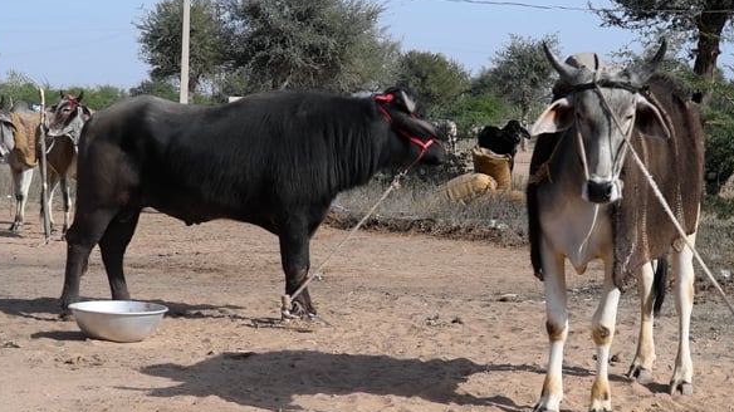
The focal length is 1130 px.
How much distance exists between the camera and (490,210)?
18.7 metres

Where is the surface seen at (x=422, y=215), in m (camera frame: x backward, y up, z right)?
(-19.15, -0.16, 0.95)

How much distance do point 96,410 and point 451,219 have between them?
11.7 meters

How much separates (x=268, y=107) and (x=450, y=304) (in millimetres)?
2857

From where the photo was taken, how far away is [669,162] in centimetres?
748

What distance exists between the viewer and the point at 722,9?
22685 millimetres

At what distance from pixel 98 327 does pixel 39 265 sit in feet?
20.4

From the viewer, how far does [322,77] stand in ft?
112

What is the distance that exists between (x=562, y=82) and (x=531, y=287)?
6.55 meters

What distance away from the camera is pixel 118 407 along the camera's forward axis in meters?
7.37

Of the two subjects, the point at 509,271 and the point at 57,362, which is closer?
the point at 57,362

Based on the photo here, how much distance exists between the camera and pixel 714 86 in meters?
13.8

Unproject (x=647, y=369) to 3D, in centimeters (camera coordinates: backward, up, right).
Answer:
(-817, -119, 204)

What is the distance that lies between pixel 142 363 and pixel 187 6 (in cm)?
1710

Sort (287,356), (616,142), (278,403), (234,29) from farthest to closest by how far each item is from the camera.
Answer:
(234,29) > (287,356) > (278,403) > (616,142)

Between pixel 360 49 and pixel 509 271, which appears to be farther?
pixel 360 49

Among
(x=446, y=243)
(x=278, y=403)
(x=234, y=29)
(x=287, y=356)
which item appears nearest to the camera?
(x=278, y=403)

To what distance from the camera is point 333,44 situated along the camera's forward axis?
3307 cm

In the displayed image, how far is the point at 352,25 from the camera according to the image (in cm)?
3356

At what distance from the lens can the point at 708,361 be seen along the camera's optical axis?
8.95m

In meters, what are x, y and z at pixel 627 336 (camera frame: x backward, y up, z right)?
(-9.87, -1.14, 2.28)

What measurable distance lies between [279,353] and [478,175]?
37.7 feet

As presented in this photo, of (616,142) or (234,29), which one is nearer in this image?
(616,142)
